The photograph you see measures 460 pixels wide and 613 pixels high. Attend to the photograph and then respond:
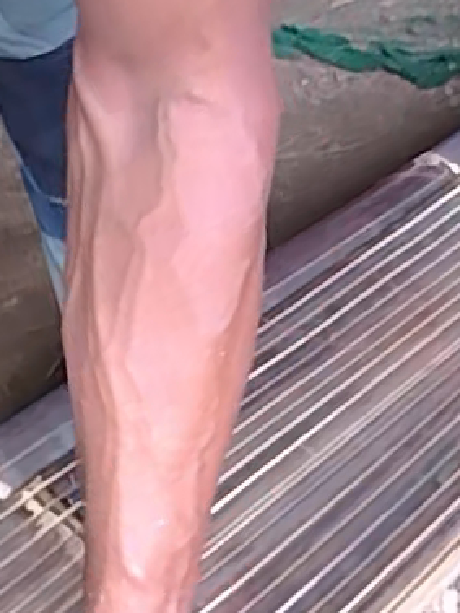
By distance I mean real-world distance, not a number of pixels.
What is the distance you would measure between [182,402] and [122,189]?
0.08 m

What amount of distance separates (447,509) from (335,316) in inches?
6.71

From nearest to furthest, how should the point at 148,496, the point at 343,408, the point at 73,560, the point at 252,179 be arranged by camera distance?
the point at 252,179
the point at 148,496
the point at 73,560
the point at 343,408

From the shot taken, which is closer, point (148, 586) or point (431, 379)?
point (148, 586)

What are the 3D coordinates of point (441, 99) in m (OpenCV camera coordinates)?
(0.331, -0.321, 1.457)

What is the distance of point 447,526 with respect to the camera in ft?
1.64

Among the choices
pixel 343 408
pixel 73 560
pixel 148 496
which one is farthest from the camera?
pixel 343 408

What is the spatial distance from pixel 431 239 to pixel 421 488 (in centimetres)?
23.3

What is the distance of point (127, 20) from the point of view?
280 mm

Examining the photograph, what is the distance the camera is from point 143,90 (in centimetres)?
29.9

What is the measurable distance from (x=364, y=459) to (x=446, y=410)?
63 mm

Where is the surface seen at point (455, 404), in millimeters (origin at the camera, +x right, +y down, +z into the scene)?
(140, 61, 565)

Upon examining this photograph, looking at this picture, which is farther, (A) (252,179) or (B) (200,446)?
(B) (200,446)

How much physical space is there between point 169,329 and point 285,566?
225mm

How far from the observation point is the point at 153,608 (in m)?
0.35

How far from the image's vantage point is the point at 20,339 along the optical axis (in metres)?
1.14

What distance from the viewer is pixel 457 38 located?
1.60 meters

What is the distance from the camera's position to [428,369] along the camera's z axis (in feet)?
1.90

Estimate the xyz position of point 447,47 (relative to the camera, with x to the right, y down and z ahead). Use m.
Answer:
(0.370, -0.436, 1.586)

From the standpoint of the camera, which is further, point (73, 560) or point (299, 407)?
point (299, 407)

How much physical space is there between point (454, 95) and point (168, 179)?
4.081 feet

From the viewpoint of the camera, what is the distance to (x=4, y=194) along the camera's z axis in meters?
1.35

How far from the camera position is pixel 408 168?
0.75m
